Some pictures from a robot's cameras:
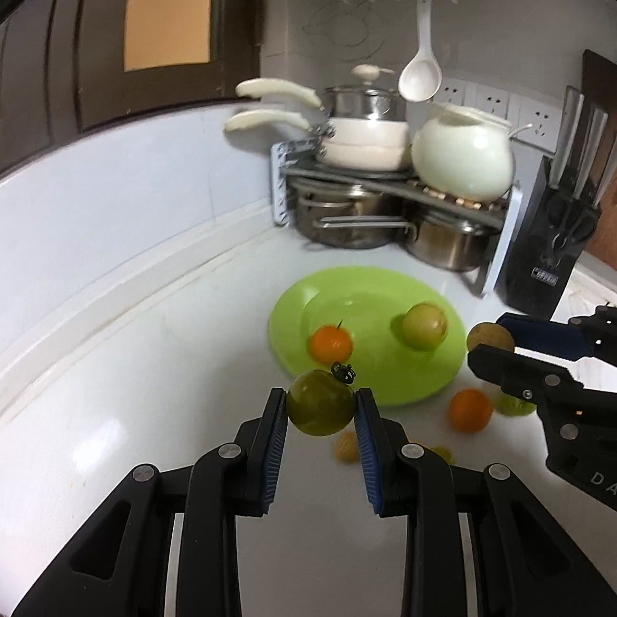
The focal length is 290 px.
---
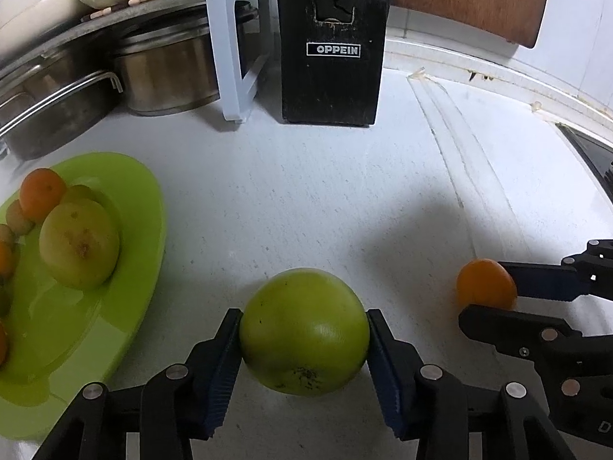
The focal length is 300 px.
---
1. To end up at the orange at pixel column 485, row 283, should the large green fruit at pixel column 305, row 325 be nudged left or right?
right
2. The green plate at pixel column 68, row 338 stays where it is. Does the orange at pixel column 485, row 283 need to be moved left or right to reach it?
left
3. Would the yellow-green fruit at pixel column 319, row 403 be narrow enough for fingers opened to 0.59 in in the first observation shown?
no
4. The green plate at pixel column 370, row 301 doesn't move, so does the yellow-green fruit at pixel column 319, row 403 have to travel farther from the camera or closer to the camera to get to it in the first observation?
farther
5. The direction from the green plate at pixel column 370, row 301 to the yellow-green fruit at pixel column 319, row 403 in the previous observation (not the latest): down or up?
down
